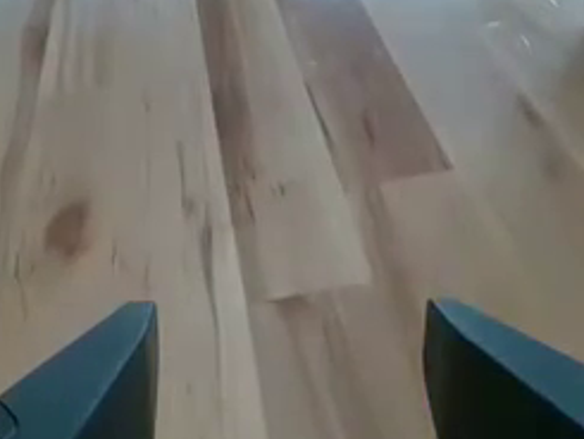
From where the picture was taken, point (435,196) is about 297 millimeters away.
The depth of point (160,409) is 235 millimeters.
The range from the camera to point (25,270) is 287 millimeters.
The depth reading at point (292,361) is 244 millimeters.
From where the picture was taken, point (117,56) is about 409 millimeters away.
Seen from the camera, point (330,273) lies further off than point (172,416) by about 39 millimeters.
